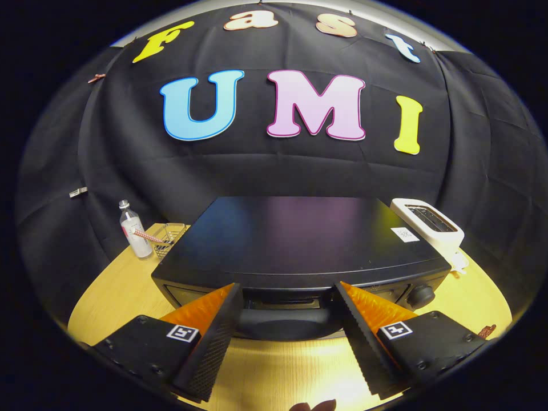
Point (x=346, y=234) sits 205mm from the camera.
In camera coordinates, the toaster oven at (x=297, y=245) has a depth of 189mm.
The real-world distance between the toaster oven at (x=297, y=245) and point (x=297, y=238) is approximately 15mm.
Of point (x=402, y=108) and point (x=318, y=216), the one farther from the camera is point (x=402, y=108).
